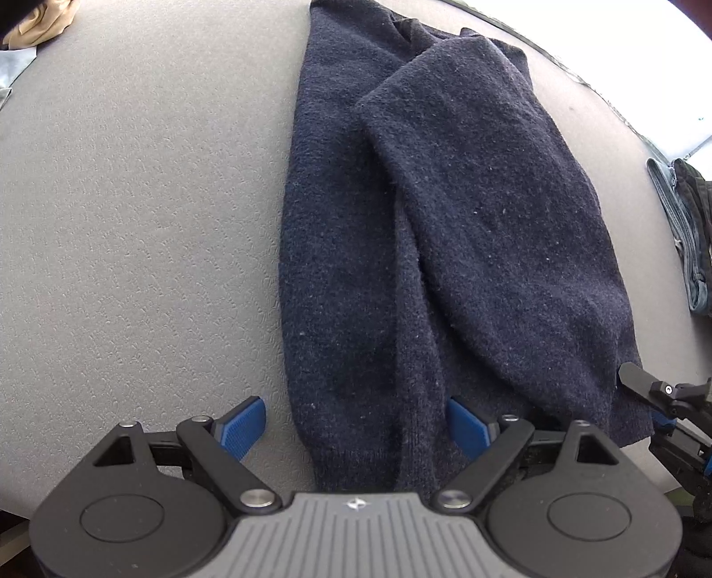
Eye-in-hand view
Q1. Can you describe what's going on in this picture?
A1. A dark navy piece of fabric, which looks like a garment, lies loosely folded on a light grey textured surface. A gripper with blue-tipped fingers is in the foreground, and part of another gripper or arm shows at the right. Other bits of cloth sit near the left and right edges.

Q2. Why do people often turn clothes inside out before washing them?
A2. It helps protect the outer side from fading and wear.

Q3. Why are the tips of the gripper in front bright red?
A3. They're blue, not red.

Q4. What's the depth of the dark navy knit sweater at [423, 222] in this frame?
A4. 13.3 cm

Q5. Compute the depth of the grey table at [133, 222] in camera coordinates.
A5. 14.1 cm

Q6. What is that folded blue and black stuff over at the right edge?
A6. It looks like folded fabric, with a denim-like blue piece beside a black one.

